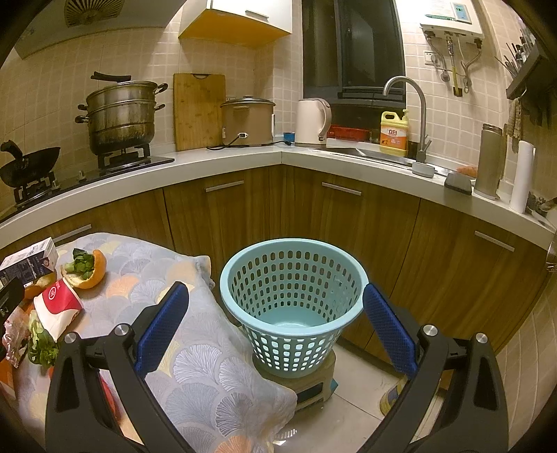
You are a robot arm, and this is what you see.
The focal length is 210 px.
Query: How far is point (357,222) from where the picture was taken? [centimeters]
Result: 64.1 cm.
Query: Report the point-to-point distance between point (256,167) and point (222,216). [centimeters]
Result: 20.7 cm.
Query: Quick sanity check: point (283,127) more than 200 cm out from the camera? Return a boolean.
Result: False
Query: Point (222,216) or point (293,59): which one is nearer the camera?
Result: Point (222,216).
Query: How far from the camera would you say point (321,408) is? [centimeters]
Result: 58.9 cm.
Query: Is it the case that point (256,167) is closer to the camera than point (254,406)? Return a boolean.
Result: False
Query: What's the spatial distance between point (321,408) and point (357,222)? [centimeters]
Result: 71.3 cm.
